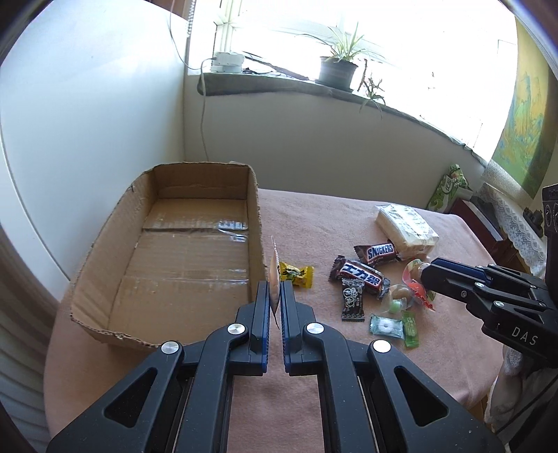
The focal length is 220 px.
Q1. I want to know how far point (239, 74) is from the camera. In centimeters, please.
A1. 53.7 centimeters.

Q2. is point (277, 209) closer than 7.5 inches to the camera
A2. No.

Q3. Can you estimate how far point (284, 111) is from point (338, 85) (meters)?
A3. Somewhere around 0.223 meters.

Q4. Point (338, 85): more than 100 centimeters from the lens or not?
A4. No.

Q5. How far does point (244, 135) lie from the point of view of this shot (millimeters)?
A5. It's roughly 669 millimeters from the lens.

